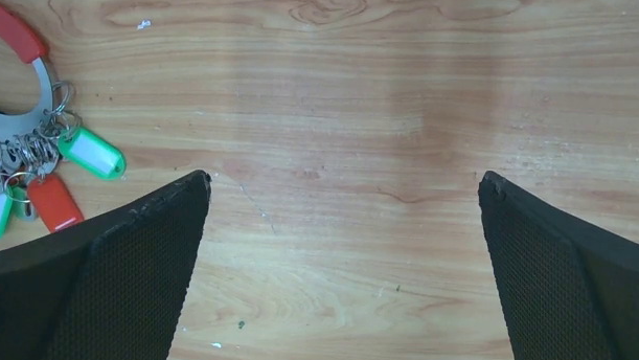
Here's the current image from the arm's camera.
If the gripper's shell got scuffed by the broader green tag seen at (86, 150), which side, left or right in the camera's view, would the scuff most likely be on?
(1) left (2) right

(1) left

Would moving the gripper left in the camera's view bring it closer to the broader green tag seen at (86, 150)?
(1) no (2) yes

(2) yes

